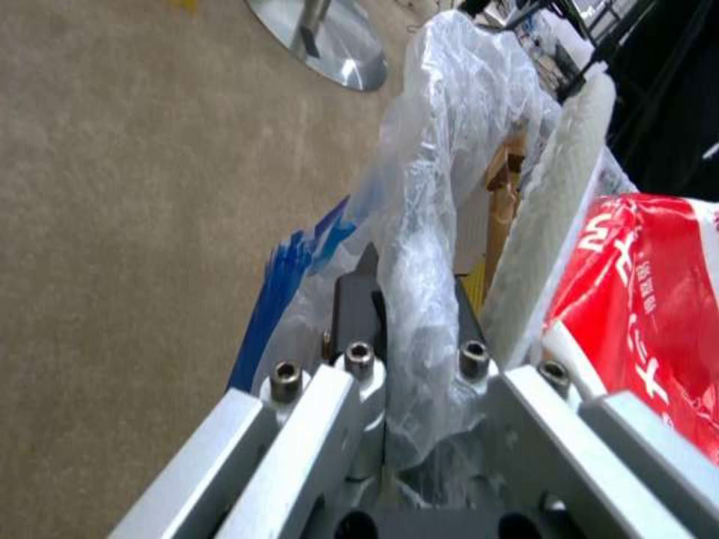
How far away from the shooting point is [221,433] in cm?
7.4

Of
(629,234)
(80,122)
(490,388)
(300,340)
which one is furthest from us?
(80,122)

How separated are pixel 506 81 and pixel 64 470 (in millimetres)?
498

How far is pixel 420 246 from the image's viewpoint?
10.2cm

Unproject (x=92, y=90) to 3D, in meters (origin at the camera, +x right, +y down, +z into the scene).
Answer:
(-0.439, -0.221, 0.593)

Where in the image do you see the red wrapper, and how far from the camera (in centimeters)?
[643, 284], 14.8 centimeters

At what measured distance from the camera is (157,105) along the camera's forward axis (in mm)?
656

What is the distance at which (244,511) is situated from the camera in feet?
0.195

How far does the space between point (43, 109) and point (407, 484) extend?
0.684 metres

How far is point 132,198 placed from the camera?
552 mm

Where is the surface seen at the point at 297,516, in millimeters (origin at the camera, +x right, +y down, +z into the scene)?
(-11, 32, 62)

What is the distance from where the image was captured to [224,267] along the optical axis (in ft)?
1.960

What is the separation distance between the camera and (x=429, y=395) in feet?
0.288

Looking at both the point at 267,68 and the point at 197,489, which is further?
the point at 267,68

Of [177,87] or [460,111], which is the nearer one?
[460,111]

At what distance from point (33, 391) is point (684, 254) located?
56.5cm

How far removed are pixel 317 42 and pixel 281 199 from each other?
0.537 metres

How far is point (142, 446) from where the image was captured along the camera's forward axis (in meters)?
0.432
